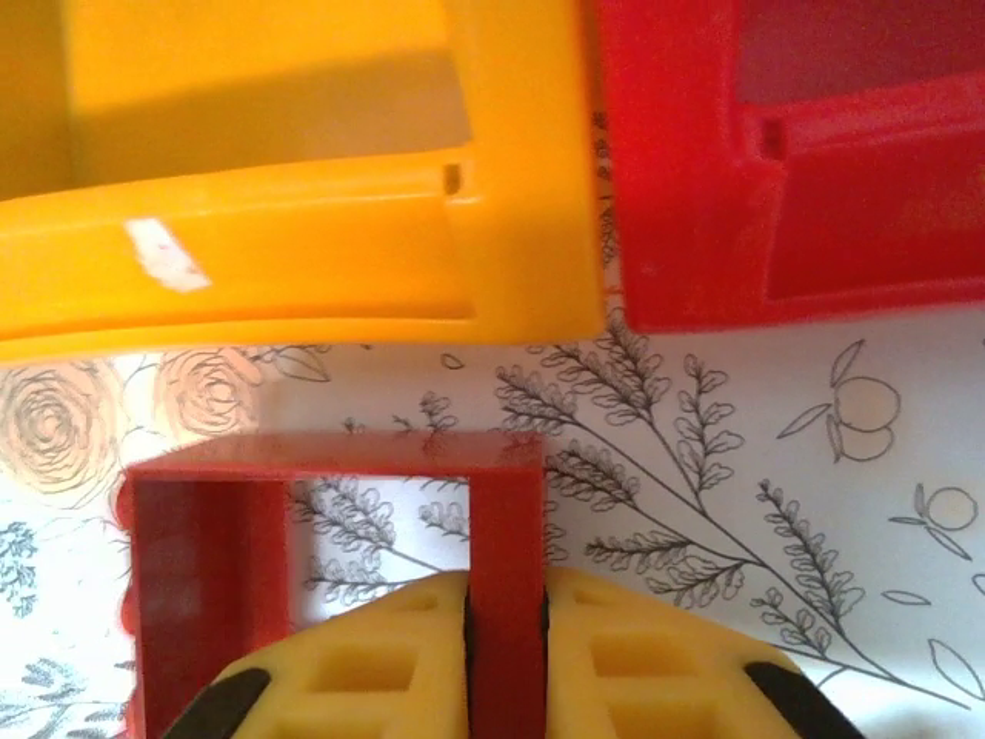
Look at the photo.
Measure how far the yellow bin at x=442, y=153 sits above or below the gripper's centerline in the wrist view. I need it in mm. up 66 mm
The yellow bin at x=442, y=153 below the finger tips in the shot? no
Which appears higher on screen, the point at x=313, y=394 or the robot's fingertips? the point at x=313, y=394
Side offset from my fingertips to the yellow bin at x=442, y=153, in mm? left 7 mm
